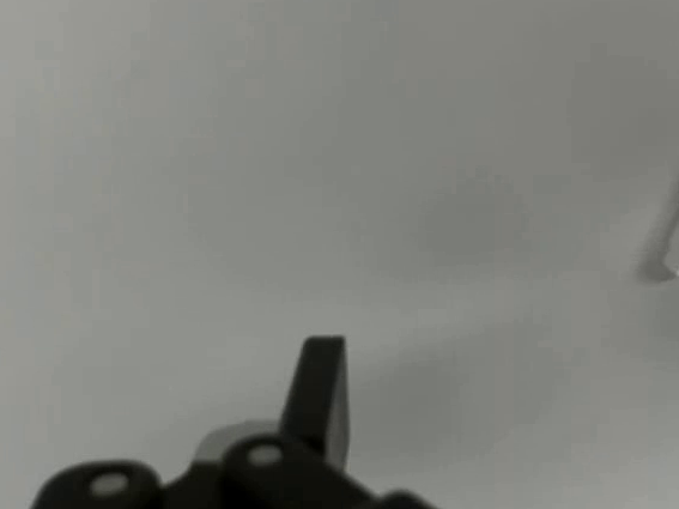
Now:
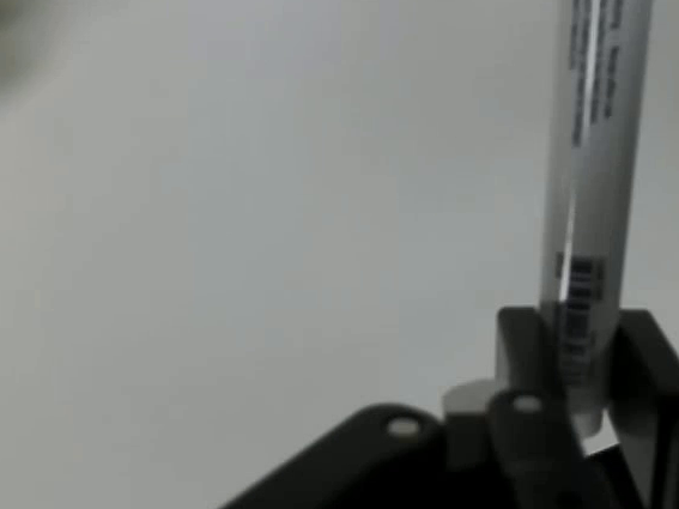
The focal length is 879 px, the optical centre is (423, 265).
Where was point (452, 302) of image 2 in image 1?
out of view
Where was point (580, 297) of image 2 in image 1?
moved
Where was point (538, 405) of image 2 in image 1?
on the gripper
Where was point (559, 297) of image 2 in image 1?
moved
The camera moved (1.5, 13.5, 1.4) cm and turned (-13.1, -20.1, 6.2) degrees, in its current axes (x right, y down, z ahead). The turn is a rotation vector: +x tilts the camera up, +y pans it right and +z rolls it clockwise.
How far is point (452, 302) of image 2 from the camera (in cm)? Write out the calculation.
In image 1: out of view, so can't triangulate
Estimated depth: about 41.1 cm
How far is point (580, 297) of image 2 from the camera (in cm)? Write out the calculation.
In image 1: it moved, so can't triangulate
Estimated depth: about 15.2 cm
